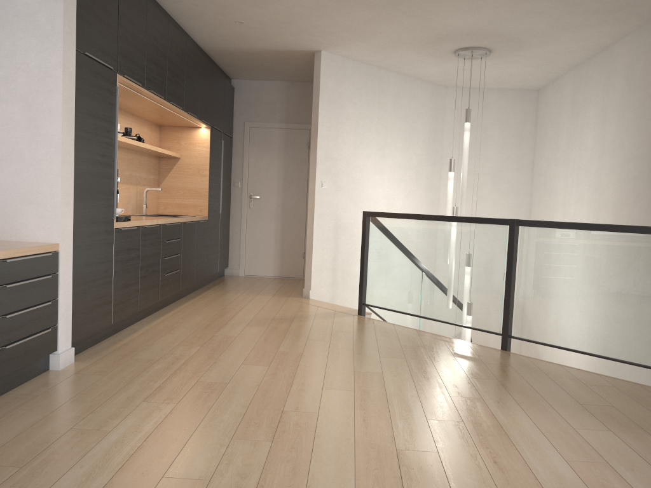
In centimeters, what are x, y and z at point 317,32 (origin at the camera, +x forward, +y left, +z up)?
(545, 8, 204)

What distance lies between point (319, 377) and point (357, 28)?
3400 mm

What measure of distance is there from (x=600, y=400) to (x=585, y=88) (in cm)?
393

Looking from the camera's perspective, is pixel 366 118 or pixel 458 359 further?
pixel 366 118

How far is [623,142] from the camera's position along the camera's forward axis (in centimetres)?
507

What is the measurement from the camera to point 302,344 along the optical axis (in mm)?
4188

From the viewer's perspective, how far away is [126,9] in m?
4.05

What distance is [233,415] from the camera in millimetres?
2747

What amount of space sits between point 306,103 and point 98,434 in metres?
5.96

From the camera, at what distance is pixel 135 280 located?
14.7 ft

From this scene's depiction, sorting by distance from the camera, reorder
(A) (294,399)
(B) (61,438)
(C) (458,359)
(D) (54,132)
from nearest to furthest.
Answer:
1. (B) (61,438)
2. (A) (294,399)
3. (D) (54,132)
4. (C) (458,359)

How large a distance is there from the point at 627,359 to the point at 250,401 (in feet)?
8.07

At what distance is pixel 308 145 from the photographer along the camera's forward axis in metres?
7.73

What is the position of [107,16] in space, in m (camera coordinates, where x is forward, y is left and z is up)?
(3.75, 1.45, 1.52)

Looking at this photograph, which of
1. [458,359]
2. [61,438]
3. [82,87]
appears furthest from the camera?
[458,359]

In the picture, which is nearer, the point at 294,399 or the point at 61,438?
the point at 61,438

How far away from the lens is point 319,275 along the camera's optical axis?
6.31 metres

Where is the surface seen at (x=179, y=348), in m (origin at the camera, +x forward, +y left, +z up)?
(3.92, 1.02, -0.73)

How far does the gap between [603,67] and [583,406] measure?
386cm

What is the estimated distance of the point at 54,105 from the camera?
323 cm

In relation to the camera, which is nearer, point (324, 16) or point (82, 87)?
point (82, 87)

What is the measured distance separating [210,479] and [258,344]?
2.03 m

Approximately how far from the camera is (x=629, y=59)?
16.6 feet
